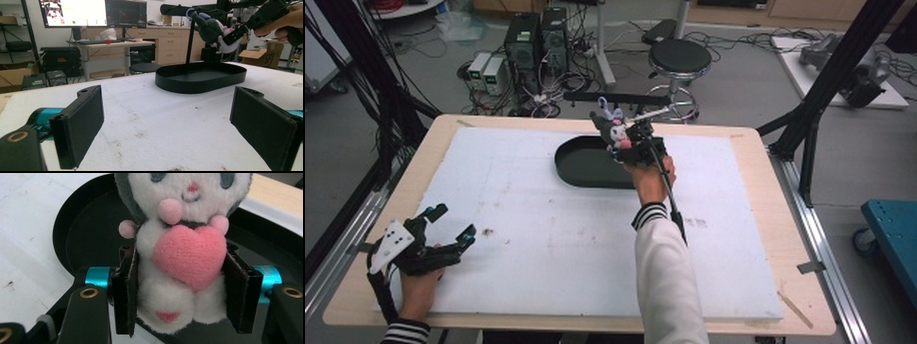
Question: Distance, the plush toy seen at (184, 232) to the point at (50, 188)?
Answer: 0.275 m.

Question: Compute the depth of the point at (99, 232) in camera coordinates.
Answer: 0.245 m.

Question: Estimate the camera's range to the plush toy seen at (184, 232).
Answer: 0.078 m.

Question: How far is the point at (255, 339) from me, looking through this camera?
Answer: 0.183 m.

